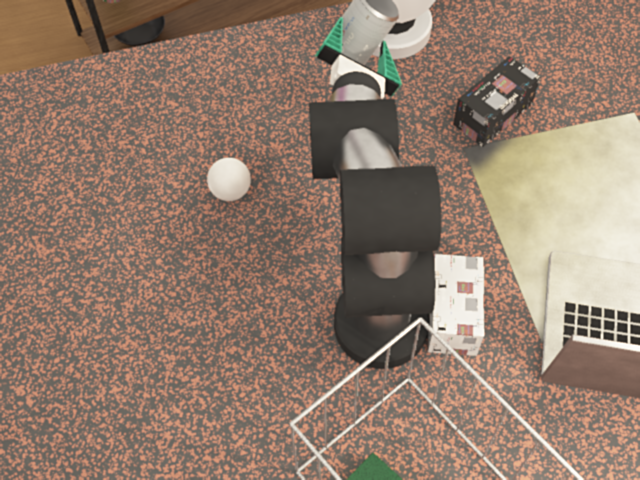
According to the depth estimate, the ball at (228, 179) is 1.37 m from the camera.
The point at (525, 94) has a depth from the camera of 1.45 m.
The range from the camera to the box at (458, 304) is 1.24 m.
